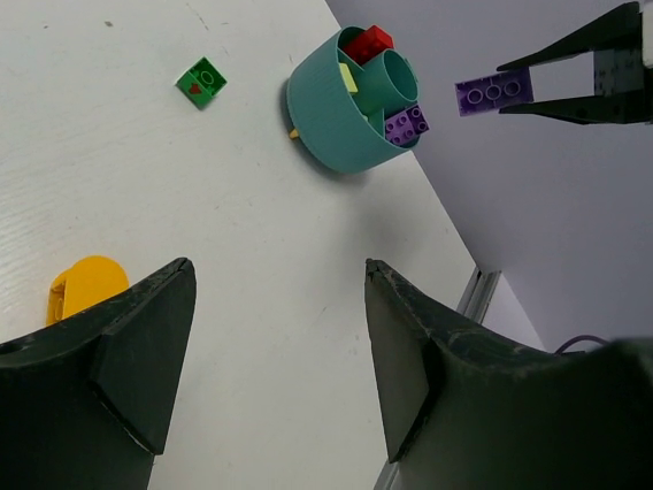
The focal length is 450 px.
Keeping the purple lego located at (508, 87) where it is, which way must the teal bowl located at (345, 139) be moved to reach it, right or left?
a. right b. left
a
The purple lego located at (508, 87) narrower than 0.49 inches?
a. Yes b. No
b
